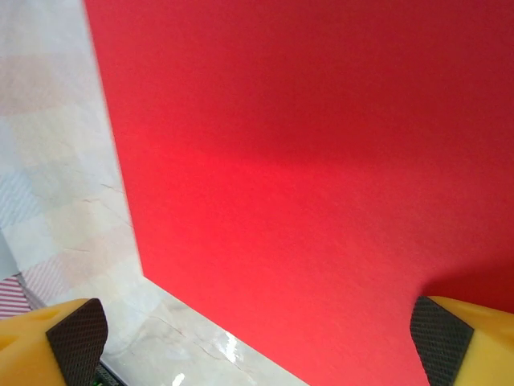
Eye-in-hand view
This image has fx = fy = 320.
Question: What distance is the red sheet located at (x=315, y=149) from the robot's fingertips, in cm? Reply in plain English.
Answer: I'd put it at 5.1 cm.

